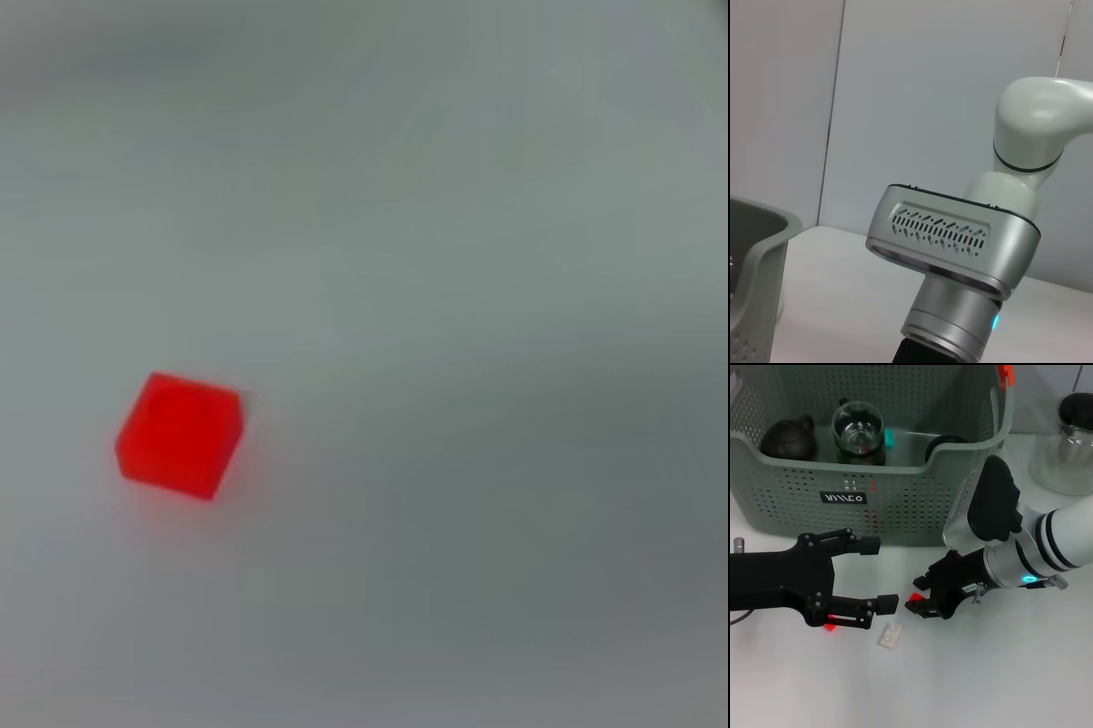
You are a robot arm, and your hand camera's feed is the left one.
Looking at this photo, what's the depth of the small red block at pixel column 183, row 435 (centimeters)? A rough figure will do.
23

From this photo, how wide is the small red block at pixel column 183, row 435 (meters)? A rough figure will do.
0.02

